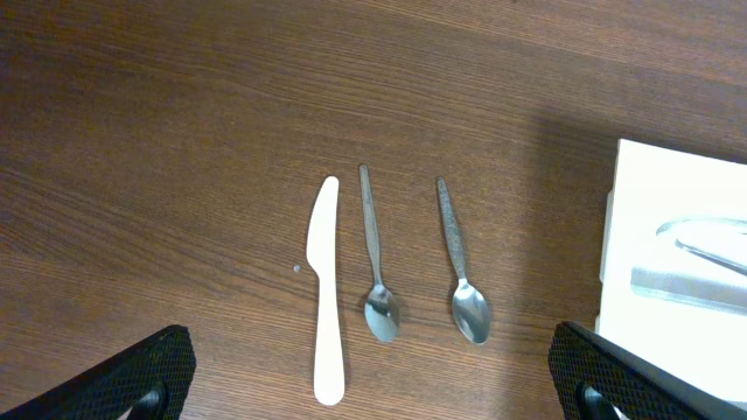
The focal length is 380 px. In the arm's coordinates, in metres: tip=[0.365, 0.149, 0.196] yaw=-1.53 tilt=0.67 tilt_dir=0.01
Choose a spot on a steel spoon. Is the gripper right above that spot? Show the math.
Steel spoon: pixel (382, 308)
Where the gripper would land: (367, 309)
Gap right in the image ≈ 0.012 m
Gap up in the image ≈ 0.001 m
Image right, in the arm's axes = (cos(yaw), sin(yaw)) = (cos(-1.53), sin(-1.53)) = (0.041, -0.999)
Image up, in the arm's axes = (-sin(yaw), cos(yaw)) = (0.999, 0.041)
Move = gap right × image right + gap up × image up = 0.012 × (0.041, -0.999) + 0.001 × (0.999, 0.041) = (0.001, -0.012) m
New position = tip + move = (0.365, 0.149) + (0.001, -0.012) = (0.366, 0.137) m
Distance to move = √(0.001² + (-0.012)²) = 0.012 m
Lined up (within 0.02 m)? 0.012 < 0.02, so yes
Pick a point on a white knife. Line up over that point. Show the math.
White knife: pixel (322, 225)
Where the gripper would land: (367, 309)
Gap right in the image ≈ -0.036 m
Gap up in the image ≈ 0.066 m
Image right, in the arm's axes = (cos(yaw), sin(yaw)) = (cos(-1.53), sin(-1.53)) = (0.041, -0.999)
Image up, in the arm's axes = (-sin(yaw), cos(yaw)) = (0.999, 0.041)
Move = gap right × image right + gap up × image up = -0.036 × (0.041, -0.999) + 0.066 × (0.999, 0.041) = (0.064, 0.039) m
New position = tip + move = (0.365, 0.149) + (0.064, 0.039) = (0.429, 0.188) m
Distance to move = √(0.064² + 0.039²) = 0.075 m
Lined up before moving (within 0.02 m)? 0.075 ≥ 0.02, so no
